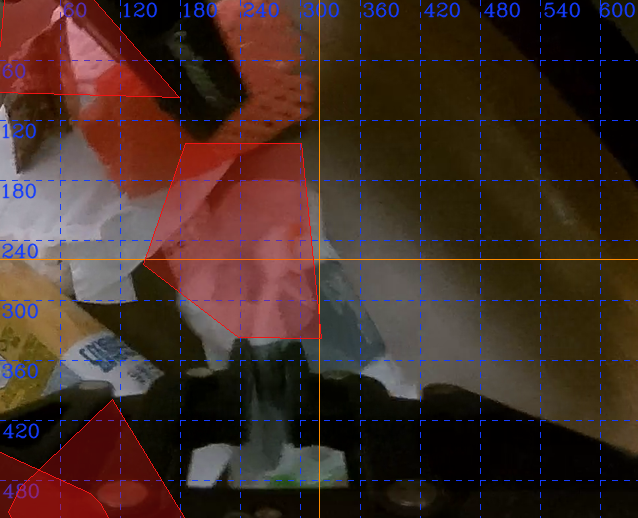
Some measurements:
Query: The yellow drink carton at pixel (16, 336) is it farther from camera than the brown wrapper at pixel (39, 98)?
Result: nope
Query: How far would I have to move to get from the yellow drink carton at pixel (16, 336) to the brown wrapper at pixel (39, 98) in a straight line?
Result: 10.6 cm
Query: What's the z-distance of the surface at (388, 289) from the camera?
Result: 21.2 cm
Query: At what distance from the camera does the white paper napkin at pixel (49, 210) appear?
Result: 19.3 cm
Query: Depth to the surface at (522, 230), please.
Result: 21.9 cm
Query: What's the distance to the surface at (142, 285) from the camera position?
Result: 20.1 cm
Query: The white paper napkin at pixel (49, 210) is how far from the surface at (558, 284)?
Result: 24.0 cm
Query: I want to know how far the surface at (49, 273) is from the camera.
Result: 19.6 cm
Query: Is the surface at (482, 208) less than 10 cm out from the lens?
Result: nope
